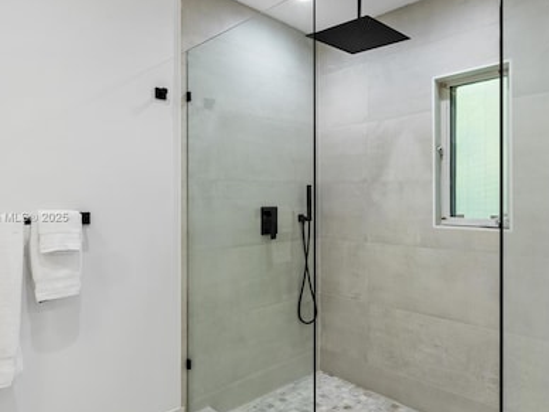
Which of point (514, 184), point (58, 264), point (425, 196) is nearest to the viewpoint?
point (514, 184)

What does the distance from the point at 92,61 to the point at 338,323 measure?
204cm

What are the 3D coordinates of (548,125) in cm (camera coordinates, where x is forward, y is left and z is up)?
(150, -111, 33)

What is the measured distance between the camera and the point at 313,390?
1.68m

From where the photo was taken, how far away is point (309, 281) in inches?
81.7

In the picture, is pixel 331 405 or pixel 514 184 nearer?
pixel 514 184

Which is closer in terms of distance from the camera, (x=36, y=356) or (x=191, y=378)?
(x=36, y=356)

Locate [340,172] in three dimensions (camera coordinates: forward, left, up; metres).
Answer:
(2.70, -0.45, 0.23)

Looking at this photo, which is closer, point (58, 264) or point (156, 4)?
point (58, 264)

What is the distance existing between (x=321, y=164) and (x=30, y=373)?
188cm

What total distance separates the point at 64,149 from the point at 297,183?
3.44 ft

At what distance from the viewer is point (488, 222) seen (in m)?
1.87

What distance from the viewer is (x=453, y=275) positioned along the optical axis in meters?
2.14

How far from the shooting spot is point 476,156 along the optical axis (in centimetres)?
184

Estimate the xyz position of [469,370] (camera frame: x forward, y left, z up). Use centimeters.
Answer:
(207, -107, -90)

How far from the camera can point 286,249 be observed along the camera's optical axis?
1.99 metres

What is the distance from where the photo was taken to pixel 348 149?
266cm

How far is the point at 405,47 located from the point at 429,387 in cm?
202

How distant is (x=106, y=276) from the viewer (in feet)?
6.97

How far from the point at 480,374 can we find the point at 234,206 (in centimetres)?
159

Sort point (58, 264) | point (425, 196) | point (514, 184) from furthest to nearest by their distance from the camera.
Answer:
point (425, 196)
point (58, 264)
point (514, 184)

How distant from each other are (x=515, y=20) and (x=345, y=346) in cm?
215

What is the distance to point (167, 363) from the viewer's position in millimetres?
2312
